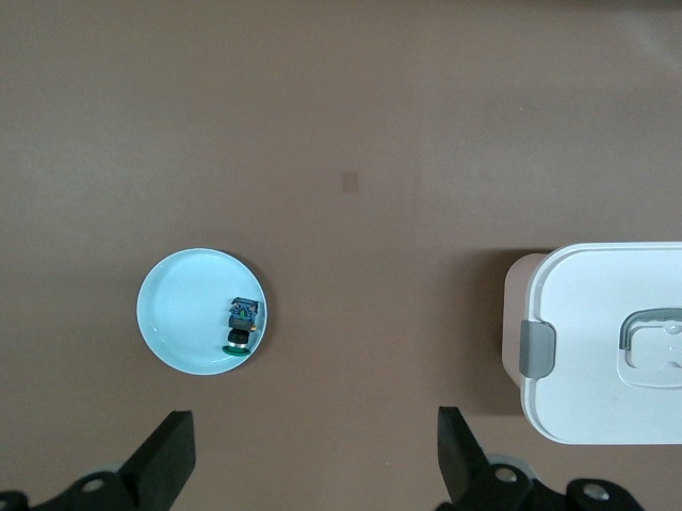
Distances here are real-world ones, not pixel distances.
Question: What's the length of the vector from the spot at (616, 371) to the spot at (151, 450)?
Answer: 504 mm

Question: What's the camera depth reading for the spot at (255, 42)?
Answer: 567 mm

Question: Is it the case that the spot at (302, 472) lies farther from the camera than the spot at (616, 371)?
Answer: yes

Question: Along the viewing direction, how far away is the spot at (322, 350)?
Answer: 614 mm

